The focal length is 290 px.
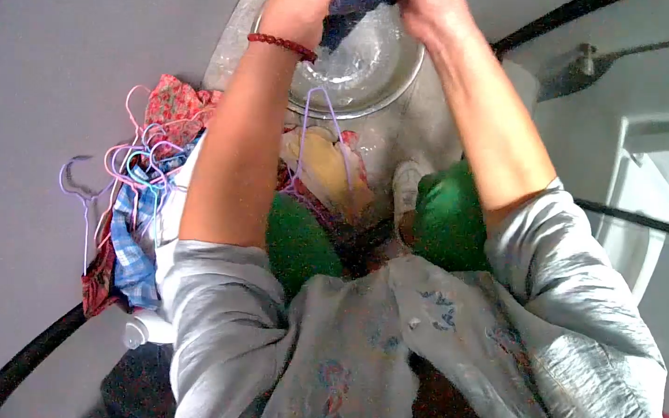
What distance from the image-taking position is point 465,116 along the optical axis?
0.221 m

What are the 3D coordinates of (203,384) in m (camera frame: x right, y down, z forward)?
(-0.085, 0.109, 0.142)

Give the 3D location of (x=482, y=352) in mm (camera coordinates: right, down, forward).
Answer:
(106, 108, 173)

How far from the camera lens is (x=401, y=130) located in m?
0.706

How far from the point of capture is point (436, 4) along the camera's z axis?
0.163m

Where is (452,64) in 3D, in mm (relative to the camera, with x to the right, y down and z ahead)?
(93, -117, 198)

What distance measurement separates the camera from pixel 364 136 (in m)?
0.697

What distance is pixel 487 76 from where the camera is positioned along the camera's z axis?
189mm

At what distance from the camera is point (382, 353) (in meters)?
0.194

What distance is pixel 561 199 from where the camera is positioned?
197 millimetres

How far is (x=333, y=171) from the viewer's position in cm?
64.5

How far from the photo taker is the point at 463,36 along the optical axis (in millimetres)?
175
